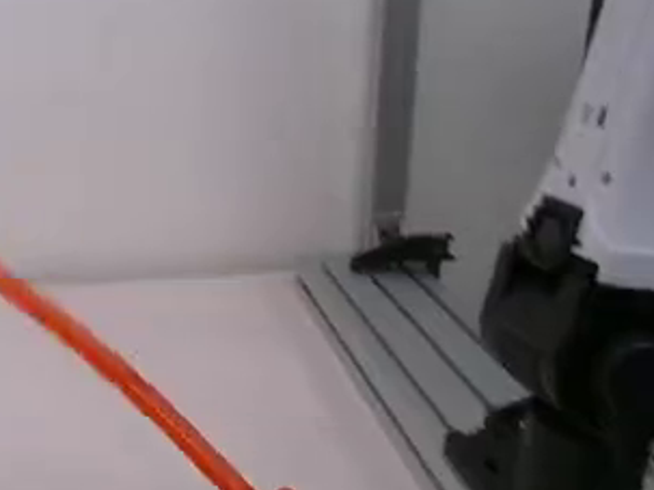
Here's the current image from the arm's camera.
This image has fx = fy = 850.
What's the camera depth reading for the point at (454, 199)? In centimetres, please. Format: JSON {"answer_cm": 95.6}
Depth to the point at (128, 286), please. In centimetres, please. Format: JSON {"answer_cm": 92.3}
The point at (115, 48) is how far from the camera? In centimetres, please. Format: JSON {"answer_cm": 87.1}
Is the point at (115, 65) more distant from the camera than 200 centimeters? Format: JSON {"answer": false}
